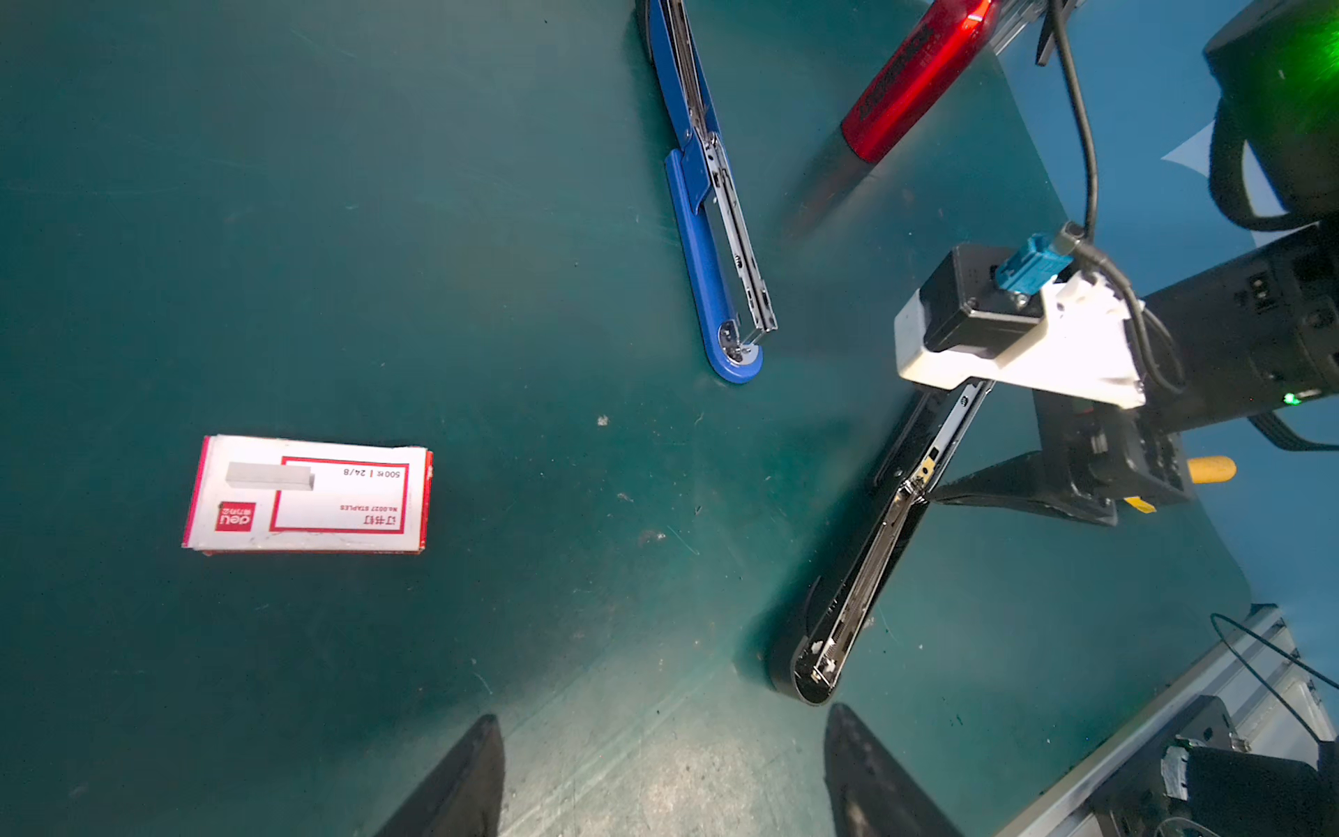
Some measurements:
Is the staples supposed to come closer to the camera or go farther from the camera to get to the blue stapler @ (x=713, y=267)?
farther
Is the width of the staples larger than 8 centimeters? (Y/N)
N
For the black stapler @ (x=862, y=572), the stationary target, which direction must the staples be moved horizontally in the image?
right
Does sliding the staples across to the black stapler @ (x=862, y=572) bring it closer to the camera or take it farther from the camera?
farther
Down or up in the picture: which way must the blue stapler @ (x=713, y=267) go to end up at the black stapler @ (x=862, y=572)?
down
In this wrist-camera shot, is the blue stapler @ (x=713, y=267) to the right or the left of the staples?
right
